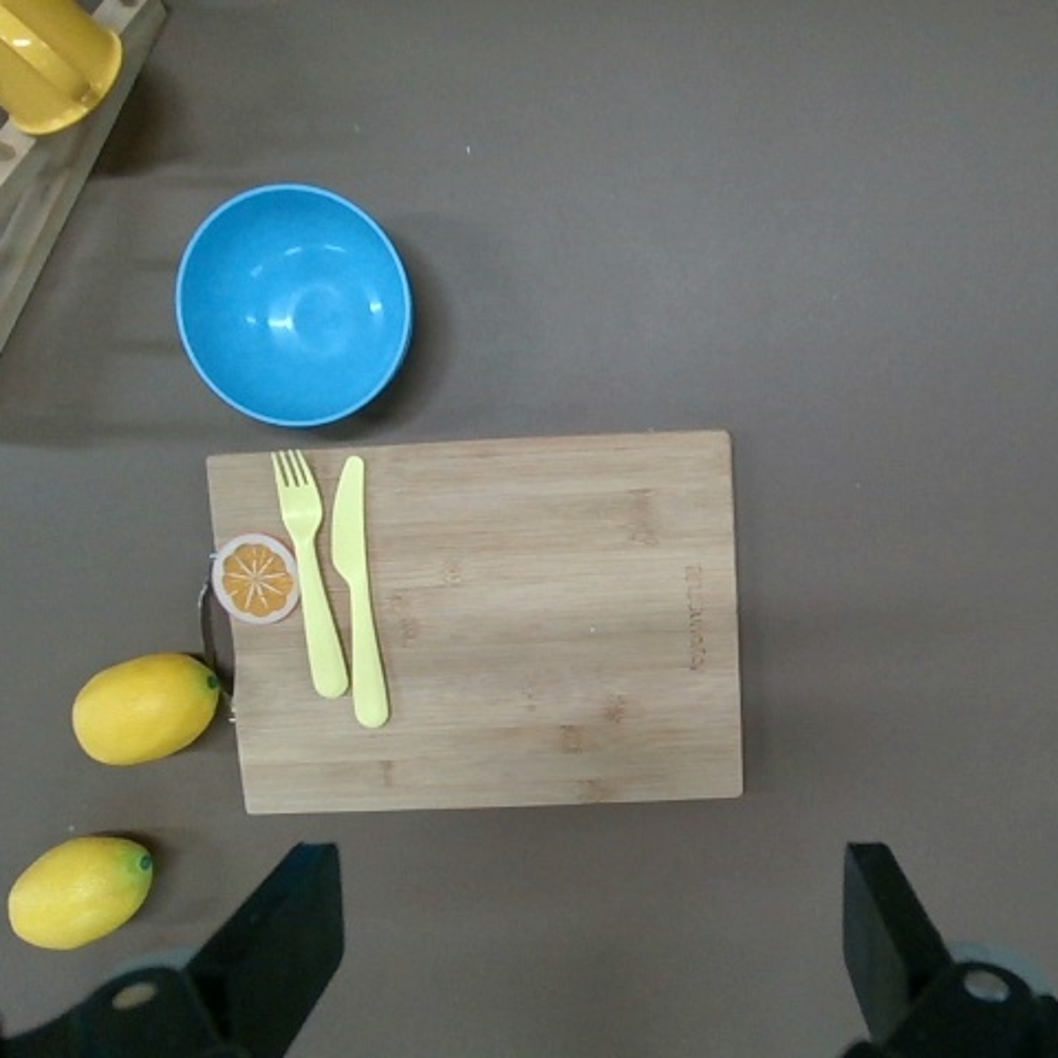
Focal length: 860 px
Would a ruler show the orange near column 256, row 571 as wider than 3.9 centimetres? Write 1 for yes and 0 for no.
1

